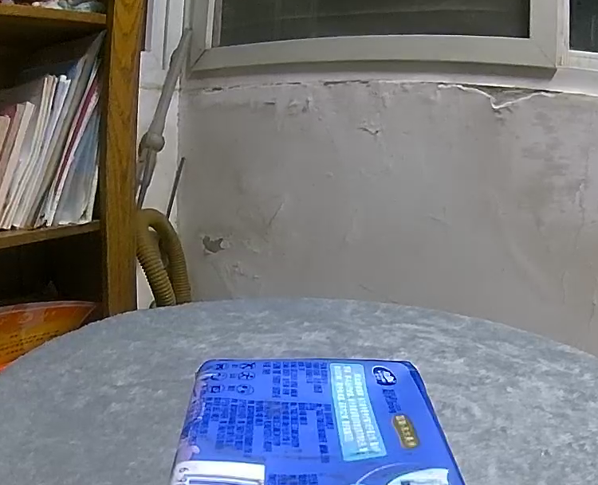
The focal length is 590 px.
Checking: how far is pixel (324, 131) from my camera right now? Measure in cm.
That's 117.5 centimeters.

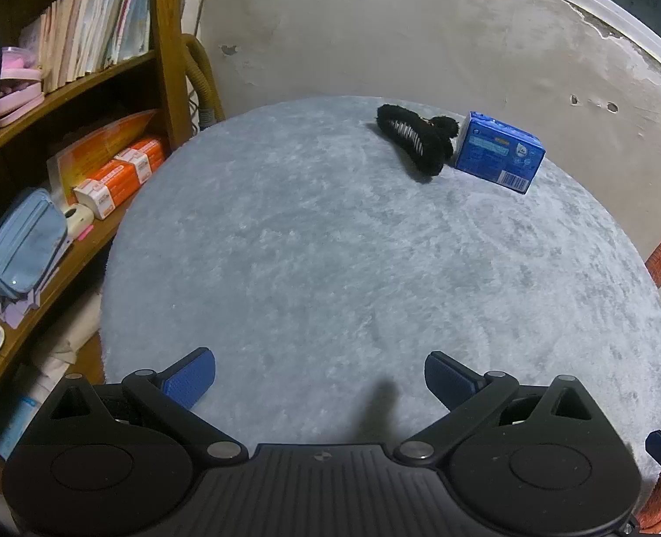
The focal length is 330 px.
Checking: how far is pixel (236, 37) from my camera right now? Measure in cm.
That's 79.3 centimeters.

